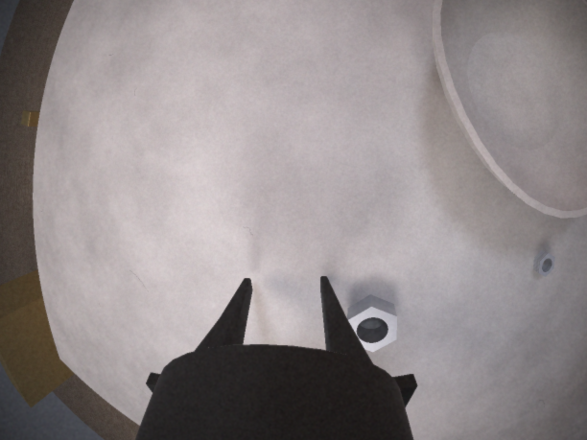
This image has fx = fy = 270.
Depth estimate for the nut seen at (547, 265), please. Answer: 10.6 cm
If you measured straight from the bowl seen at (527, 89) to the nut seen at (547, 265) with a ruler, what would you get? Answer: 10.0 cm
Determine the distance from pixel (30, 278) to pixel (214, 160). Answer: 199.7 cm
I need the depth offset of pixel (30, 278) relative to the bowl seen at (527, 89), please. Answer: 103.7 cm
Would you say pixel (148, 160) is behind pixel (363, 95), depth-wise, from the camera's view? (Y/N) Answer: Y
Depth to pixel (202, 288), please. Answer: 16.0 cm
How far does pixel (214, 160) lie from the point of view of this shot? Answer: 14.1 cm
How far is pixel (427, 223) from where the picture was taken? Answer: 12.3 cm
